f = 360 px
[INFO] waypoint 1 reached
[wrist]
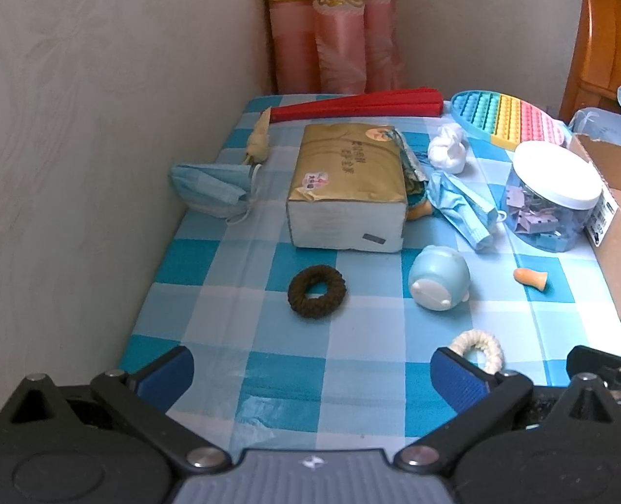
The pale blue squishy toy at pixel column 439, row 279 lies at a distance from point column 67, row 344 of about 26.2cm.
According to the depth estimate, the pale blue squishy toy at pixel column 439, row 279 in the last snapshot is 24.4cm from the camera.
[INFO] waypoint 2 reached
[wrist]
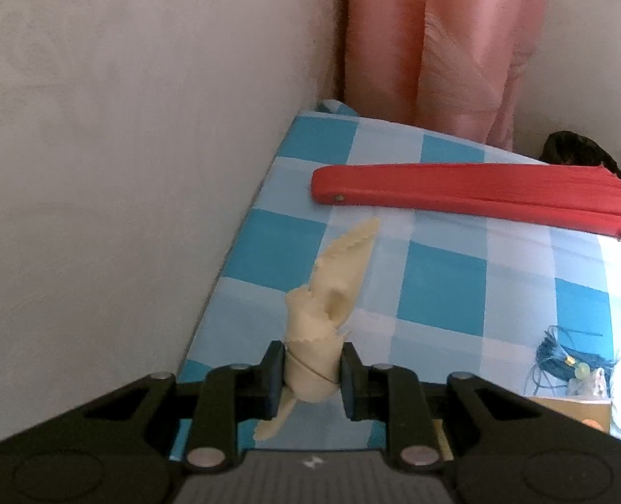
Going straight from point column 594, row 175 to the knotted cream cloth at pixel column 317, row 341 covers 27.9cm.
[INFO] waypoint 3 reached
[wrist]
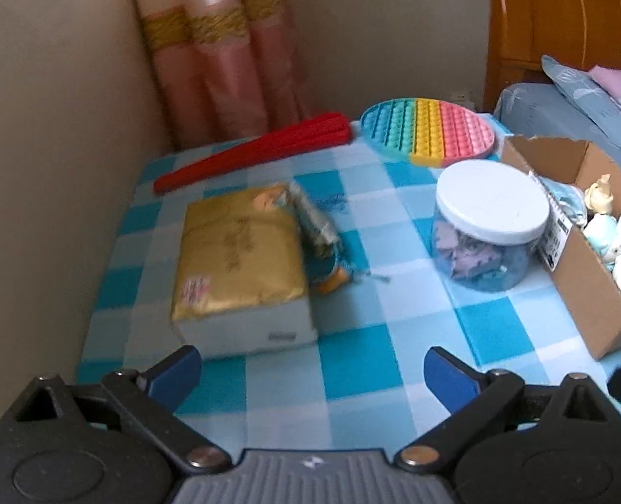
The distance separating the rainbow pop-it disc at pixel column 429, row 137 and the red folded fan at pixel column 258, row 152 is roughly 23.1cm.
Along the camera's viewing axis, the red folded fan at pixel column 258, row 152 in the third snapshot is 46.4cm out.
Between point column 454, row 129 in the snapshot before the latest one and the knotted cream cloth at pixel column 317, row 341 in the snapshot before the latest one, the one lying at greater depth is point column 454, row 129 in the snapshot before the latest one.
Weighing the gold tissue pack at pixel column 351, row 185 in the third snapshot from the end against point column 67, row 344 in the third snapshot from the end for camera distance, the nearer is point column 67, row 344 in the third snapshot from the end.
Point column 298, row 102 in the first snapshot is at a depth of 54.4cm.
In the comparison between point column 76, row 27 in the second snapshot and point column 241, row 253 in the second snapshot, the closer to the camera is point column 76, row 27 in the second snapshot.
